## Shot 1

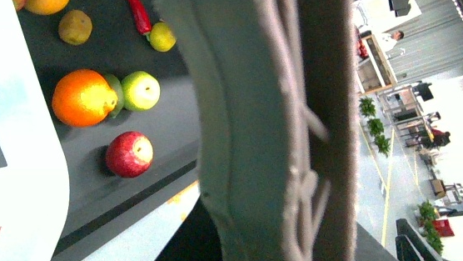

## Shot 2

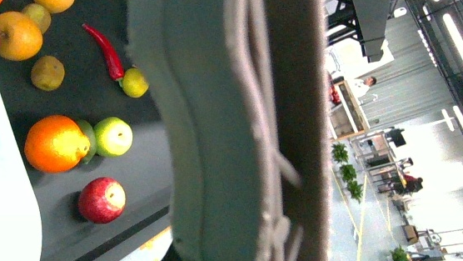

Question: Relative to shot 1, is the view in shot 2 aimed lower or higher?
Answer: higher

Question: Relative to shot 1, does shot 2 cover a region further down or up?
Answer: up

